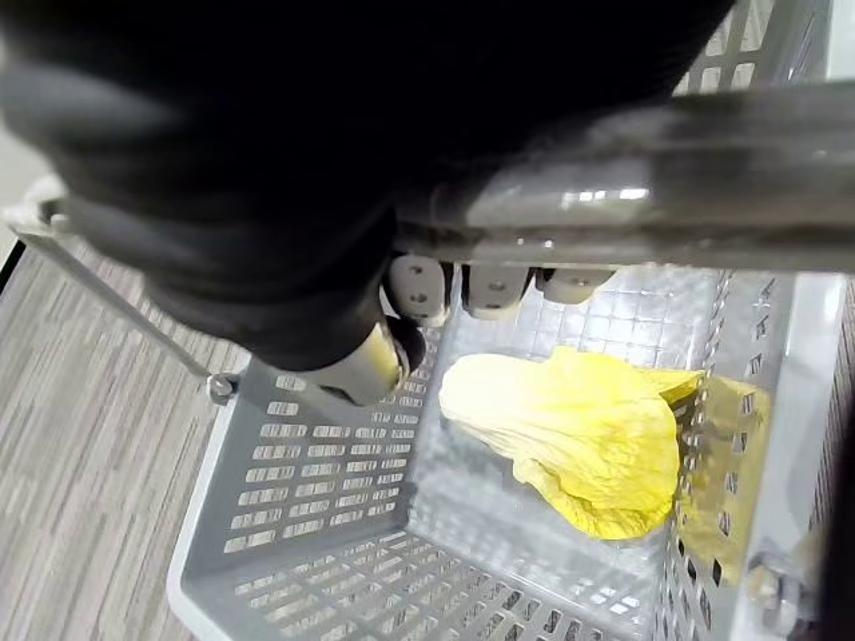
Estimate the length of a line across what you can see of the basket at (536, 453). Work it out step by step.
Actual span ≈ 27.2 cm
Endpoints: (207, 453), (820, 453)
Span in pixels = 820 - 207 = 613 px
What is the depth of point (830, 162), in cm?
4.0
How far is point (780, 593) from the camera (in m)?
0.099
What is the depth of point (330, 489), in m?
0.306
